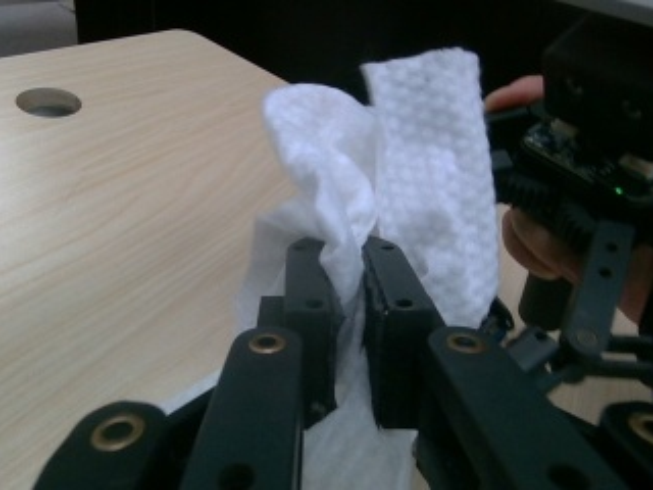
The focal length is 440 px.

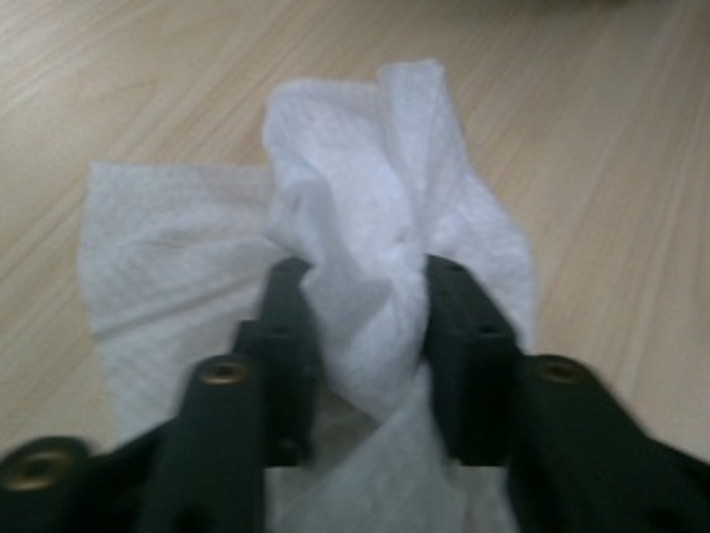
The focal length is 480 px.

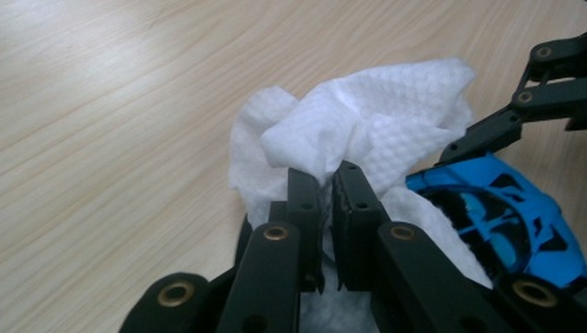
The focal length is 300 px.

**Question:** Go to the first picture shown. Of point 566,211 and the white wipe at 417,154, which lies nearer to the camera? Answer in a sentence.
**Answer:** Looking at point 566,211 and the white wipe at 417,154, the camera sits closer to the white wipe at 417,154.

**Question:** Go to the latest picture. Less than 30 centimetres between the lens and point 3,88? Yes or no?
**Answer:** yes

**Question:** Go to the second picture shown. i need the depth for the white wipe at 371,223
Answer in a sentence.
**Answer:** The white wipe at 371,223 is at a depth of 9.9 centimetres.

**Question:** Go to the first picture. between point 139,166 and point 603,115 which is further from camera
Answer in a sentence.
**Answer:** Of point 139,166 and point 603,115, the one with the larger depth is point 139,166.

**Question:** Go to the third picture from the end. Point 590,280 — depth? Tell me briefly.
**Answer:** Point 590,280 appears at a camera distance of 13.3 centimetres.

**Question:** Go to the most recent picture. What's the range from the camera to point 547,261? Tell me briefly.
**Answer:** In camera coordinates, point 547,261 has a depth of 11.8 centimetres.

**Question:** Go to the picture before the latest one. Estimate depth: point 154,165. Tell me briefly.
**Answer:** Point 154,165 appears at a camera distance of 13.0 centimetres.

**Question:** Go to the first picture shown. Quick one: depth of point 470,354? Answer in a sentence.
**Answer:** The distance from the camera to point 470,354 comes out to 6.5 centimetres.

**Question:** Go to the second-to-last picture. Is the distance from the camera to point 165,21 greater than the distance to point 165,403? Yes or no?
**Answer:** yes

